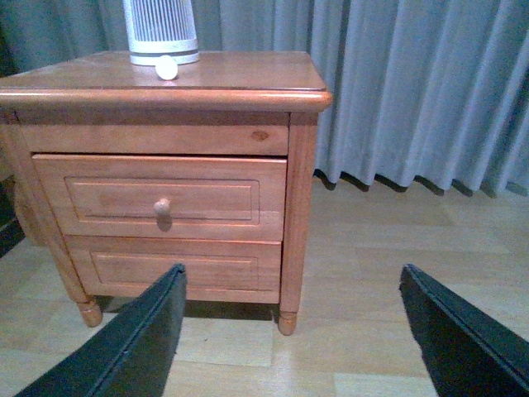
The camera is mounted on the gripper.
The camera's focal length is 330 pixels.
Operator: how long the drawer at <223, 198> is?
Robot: Approx. 38.9 cm.
